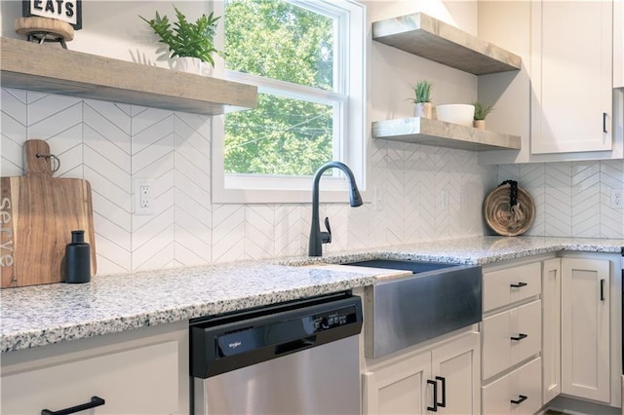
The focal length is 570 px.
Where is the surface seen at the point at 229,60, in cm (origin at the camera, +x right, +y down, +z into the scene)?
(-34, -60, 234)

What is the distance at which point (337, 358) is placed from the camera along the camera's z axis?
168 centimetres

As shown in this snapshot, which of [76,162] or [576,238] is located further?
[576,238]

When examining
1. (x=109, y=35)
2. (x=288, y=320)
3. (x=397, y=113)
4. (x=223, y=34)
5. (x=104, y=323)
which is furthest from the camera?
(x=397, y=113)

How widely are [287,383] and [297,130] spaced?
141 cm

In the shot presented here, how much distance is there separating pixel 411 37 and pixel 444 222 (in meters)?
1.13

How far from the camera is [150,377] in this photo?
4.07 feet

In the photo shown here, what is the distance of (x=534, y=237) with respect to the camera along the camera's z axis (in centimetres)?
360

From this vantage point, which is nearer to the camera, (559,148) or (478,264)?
(478,264)

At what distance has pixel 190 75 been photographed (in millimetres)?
1725

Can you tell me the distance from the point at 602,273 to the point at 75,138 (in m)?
2.52

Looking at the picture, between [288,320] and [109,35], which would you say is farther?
[109,35]

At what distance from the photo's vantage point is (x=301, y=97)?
2.66 m

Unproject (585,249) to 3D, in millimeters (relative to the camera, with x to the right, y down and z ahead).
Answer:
(1399, 217, 2922)

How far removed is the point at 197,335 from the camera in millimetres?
1327

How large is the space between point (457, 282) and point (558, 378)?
49.8 inches

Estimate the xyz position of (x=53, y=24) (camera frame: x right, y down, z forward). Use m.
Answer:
(-0.70, -0.50, 1.55)

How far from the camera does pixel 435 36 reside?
283 cm

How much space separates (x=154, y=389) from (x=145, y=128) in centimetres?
98

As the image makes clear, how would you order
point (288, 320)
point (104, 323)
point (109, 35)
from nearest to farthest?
1. point (104, 323)
2. point (288, 320)
3. point (109, 35)

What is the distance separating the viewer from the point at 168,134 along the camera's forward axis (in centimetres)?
200

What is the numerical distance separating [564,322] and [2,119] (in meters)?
2.74

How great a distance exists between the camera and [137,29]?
1900 mm
